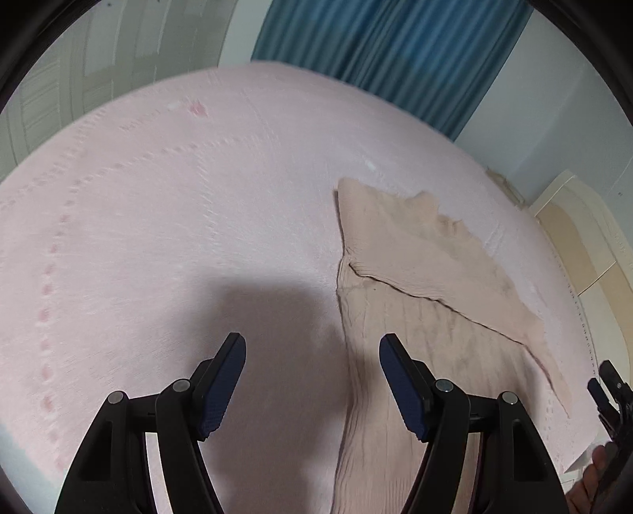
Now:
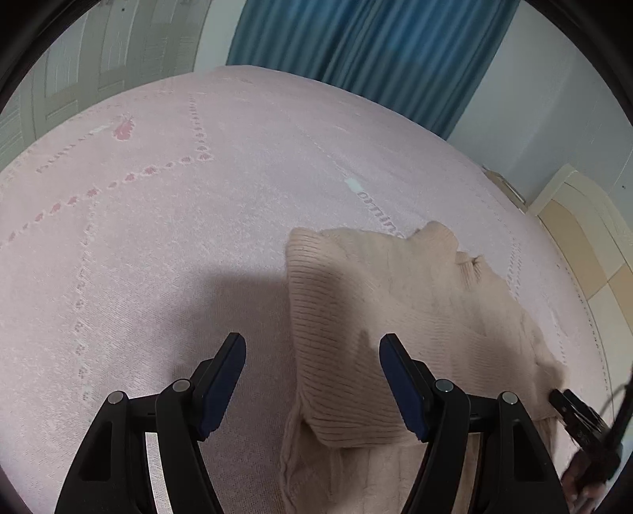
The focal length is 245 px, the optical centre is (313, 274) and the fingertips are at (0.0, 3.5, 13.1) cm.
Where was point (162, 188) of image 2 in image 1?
[250, 151]
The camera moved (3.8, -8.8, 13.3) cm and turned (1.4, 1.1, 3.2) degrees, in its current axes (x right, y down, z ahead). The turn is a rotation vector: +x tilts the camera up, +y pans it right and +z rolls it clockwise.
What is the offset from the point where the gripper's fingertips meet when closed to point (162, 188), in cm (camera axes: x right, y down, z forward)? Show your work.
In image 1: (250, 151)
Lens distortion: too large to triangulate
Depth by eye ≈ 20.0 cm
Right of the camera ≈ -15.2 cm
Down from the camera ≈ -8.7 cm
From the fingertips = (right, down, depth) - fingertips = (-15.2, -8.7, 20.0) - (0.0, 3.5, 13.1) = (-15.2, -12.2, 6.9) cm
Would closing now pinch that exact spot? no
